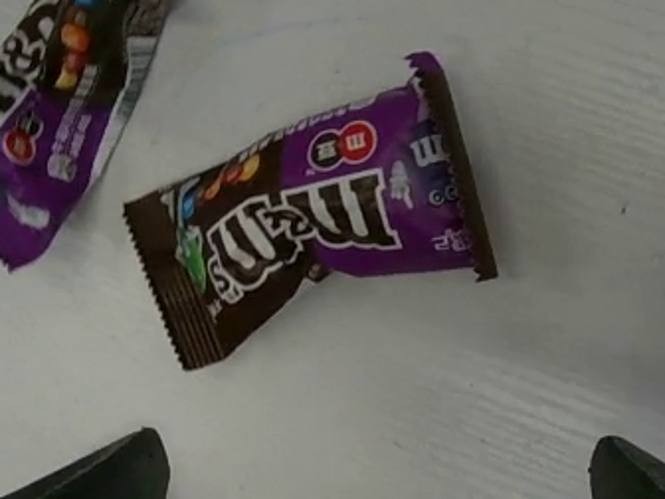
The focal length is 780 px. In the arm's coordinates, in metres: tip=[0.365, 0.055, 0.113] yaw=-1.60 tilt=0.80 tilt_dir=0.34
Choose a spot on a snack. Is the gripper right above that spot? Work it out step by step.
Snack: at (34, 137)
Spot straight below the gripper: (496, 376)
Gap right in the image ~ -0.154 m
Gap up in the image ~ 0.075 m
Image right, in the arm's axes = (cos(yaw), sin(yaw)) = (cos(-1.60), sin(-1.60)) = (-0.029, -1.000)
Image up, in the arm's axes = (-sin(yaw), cos(yaw)) = (1.000, -0.029)
Move = gap right * image right + gap up * image up = -0.154 * (-0.029, -1.000) + 0.075 * (1.000, -0.029) = (0.079, 0.152) m
Goal = tip + move = (0.365, 0.055) + (0.079, 0.152) = (0.444, 0.207) m
Distance to move = sqrt(0.079**2 + 0.152**2) = 0.171 m
Lined up (within 0.02 m)? 0.171 >= 0.02, so no
